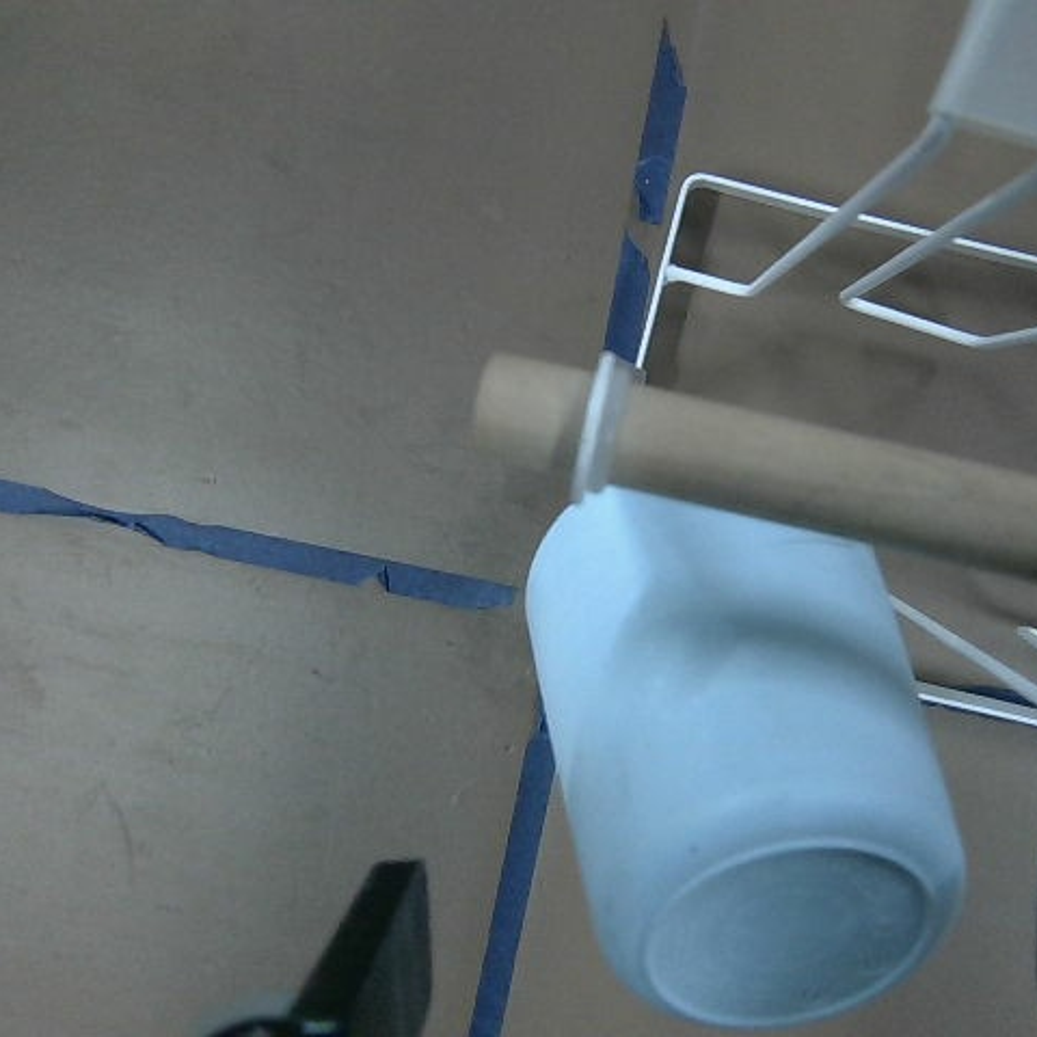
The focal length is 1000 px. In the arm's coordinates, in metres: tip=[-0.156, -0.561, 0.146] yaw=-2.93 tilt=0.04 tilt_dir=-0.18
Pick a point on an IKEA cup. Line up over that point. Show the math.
IKEA cup: pixel (768, 843)
Spot straight below the gripper: (730, 887)
Error right in the picture ≈ 0.005 m
Error up in the picture ≈ 0.015 m
Picture right, in the arm's axes = (cos(yaw), sin(yaw)) = (cos(-2.93), sin(-2.93)) = (-0.978, -0.210)
Picture up, in the arm's axes = (-sin(yaw), cos(yaw)) = (0.210, -0.978)
Move = error right × picture right + error up × picture up = 0.005 × (-0.978, -0.210) + 0.015 × (0.210, -0.978) = (-0.002, -0.016) m
New position = tip + move = (-0.156, -0.561) + (-0.002, -0.016) = (-0.158, -0.577) m
Distance to move = √((-0.002)² + (-0.016)²) = 0.016 m
Already lined up (within 0.02 m)? 0.016 < 0.02, so yes
